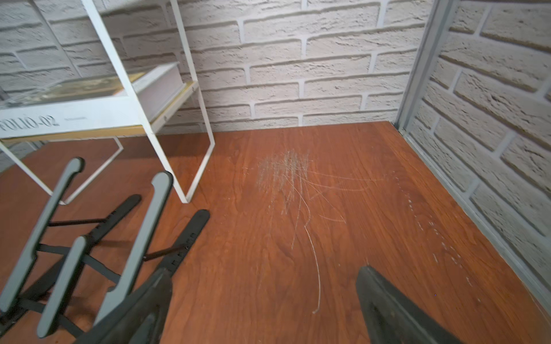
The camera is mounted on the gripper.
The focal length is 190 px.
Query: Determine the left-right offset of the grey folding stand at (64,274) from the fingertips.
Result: Left: 26.7 centimeters.
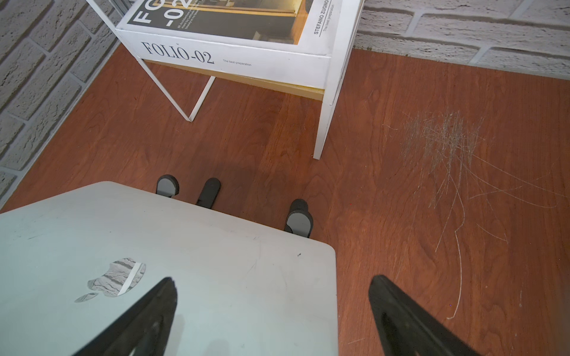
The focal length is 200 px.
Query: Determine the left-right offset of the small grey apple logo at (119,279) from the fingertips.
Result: Left: 11.8 centimeters.
